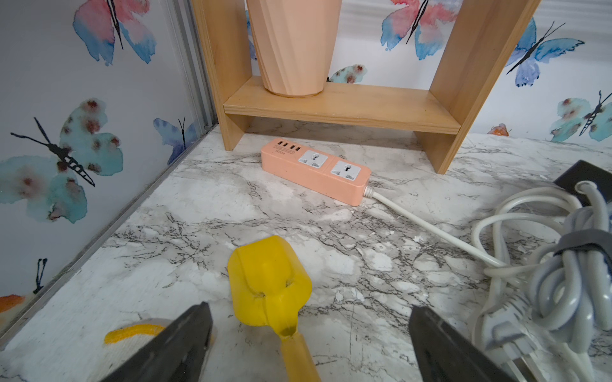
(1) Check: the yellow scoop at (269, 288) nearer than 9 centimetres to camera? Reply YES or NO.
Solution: NO
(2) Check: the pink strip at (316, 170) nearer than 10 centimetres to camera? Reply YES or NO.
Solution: NO
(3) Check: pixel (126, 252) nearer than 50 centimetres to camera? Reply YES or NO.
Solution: YES
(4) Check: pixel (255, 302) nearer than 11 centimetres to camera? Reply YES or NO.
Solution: NO
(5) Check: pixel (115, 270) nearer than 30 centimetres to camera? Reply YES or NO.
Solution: YES
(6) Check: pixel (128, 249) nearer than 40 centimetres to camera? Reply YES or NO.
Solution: YES
